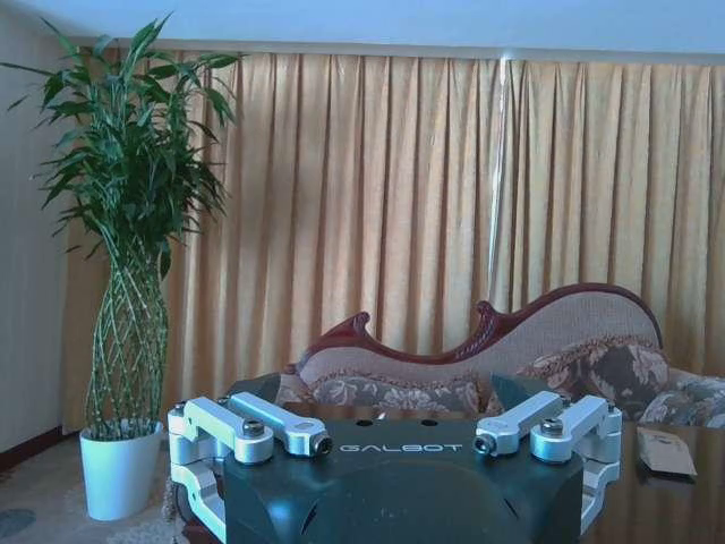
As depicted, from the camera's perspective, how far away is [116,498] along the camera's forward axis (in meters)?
1.855

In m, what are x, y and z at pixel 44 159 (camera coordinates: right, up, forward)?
(-1.735, 0.646, 2.401)

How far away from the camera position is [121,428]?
1.940 m

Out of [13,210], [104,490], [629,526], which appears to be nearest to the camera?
[629,526]

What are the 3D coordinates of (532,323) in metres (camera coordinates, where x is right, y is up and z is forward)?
(0.768, -0.207, 2.029)

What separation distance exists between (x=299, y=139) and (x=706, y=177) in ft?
7.794

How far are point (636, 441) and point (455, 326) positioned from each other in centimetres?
184.9

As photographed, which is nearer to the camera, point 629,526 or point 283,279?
point 629,526

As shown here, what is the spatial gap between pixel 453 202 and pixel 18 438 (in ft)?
8.853

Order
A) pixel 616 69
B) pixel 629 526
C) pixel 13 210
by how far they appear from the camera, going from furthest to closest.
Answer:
1. pixel 616 69
2. pixel 13 210
3. pixel 629 526

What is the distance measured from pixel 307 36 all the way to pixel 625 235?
2.108m

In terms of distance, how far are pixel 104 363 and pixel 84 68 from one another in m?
1.225

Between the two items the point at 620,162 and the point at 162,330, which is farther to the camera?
the point at 620,162

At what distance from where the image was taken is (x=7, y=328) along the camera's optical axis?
2260mm

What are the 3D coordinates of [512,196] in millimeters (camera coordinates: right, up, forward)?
(859, 472, 2581)

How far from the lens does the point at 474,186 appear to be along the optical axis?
8.422 feet

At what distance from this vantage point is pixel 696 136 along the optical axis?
2574 mm

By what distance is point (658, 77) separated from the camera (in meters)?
2.578

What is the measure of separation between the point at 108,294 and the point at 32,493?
1.033 m

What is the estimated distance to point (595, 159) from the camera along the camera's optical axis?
8.521 ft

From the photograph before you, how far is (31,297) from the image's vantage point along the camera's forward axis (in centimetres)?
239.5

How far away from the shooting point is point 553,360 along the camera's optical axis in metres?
1.799

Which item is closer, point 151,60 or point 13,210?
point 13,210
